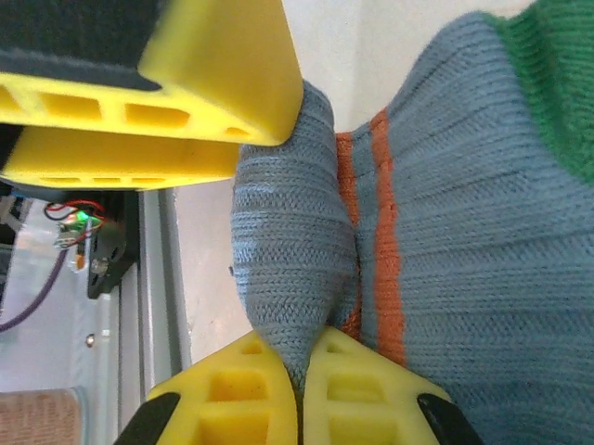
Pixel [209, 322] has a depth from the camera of 5.7 inches.
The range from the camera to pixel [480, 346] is 2.7 inches.
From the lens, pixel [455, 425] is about 2.2 inches away.
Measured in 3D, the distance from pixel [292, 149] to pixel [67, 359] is 11.2 inches.
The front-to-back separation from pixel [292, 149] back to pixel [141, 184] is 0.8 inches.
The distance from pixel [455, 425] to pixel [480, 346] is 0.8 inches.
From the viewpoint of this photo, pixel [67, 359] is 10.8 inches away.
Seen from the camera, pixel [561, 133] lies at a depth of 2.6 inches.
